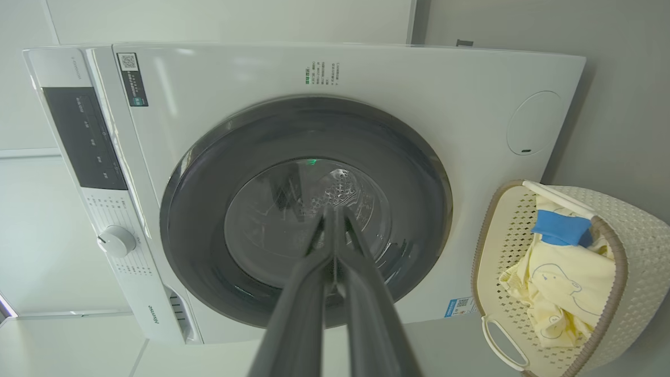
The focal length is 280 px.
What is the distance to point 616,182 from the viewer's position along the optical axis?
15.95 inches

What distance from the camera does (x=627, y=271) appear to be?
284 mm

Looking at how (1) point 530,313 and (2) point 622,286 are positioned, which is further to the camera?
(1) point 530,313

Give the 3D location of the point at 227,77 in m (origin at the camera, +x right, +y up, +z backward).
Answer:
(-0.132, 0.137, -0.336)

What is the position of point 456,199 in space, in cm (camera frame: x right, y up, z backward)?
(20.4, -1.8, -48.5)

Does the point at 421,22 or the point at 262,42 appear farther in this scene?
the point at 421,22

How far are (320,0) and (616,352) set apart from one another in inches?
38.19

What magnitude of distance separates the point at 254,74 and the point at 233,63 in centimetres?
2.6

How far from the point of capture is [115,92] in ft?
1.063

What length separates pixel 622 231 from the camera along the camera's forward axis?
307 mm

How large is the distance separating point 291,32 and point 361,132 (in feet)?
2.052

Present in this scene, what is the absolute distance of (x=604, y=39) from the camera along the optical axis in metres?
0.411

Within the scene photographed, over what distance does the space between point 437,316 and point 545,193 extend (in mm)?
392

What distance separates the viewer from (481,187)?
483 millimetres

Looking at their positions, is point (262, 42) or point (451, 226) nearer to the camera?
point (262, 42)

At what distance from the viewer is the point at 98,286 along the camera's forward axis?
3.575 feet

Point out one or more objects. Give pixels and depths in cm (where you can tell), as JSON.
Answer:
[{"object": "door", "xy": [199, 200], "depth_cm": 38.6}, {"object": "basket", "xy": [643, 252]}]

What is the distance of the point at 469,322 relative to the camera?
729 mm
